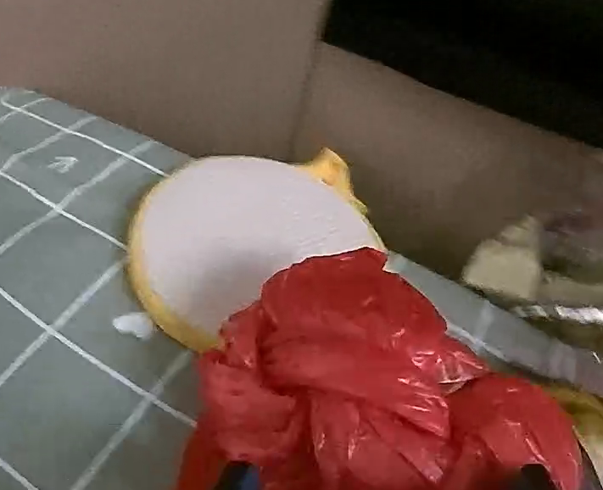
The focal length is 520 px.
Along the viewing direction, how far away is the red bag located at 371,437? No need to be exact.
0.11 m
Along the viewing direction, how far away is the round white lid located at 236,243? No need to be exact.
0.21 m
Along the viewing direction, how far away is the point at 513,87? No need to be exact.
0.20 m
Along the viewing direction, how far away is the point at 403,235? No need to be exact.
0.27 m
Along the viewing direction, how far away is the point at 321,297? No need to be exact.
0.14 m
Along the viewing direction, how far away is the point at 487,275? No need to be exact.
0.23 m
